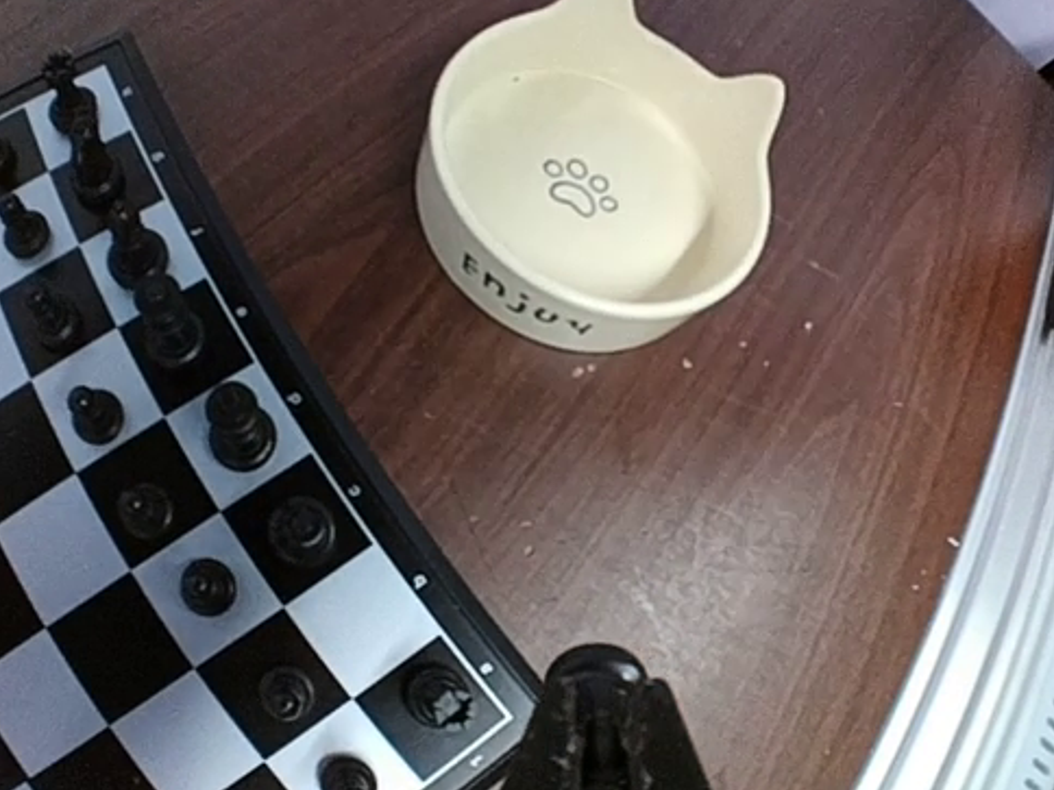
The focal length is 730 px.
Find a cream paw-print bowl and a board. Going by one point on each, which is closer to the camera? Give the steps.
Cream paw-print bowl: pixel (595, 192), depth ≈ 27.1 cm
Board: pixel (59, 693), depth ≈ 14.4 cm
Compare the depths: 14.4 < 27.1
Closer: board
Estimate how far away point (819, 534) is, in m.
0.269
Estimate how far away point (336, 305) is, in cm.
23.0
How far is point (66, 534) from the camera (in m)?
0.160
